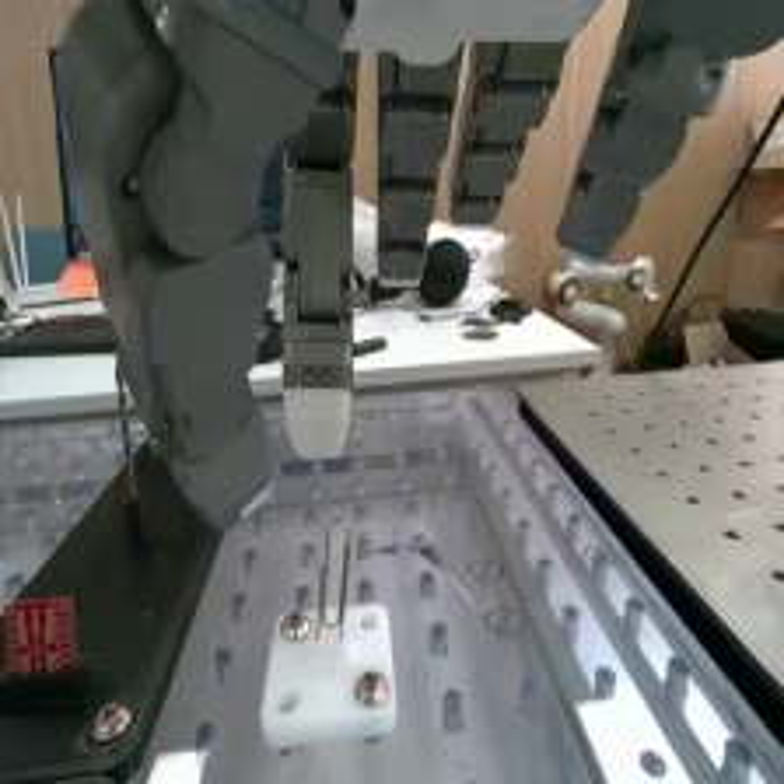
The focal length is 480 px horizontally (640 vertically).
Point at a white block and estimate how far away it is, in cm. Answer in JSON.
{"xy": [313, 684], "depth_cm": 14.4}
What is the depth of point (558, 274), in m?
2.467
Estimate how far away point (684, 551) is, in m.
0.204
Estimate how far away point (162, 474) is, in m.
0.260
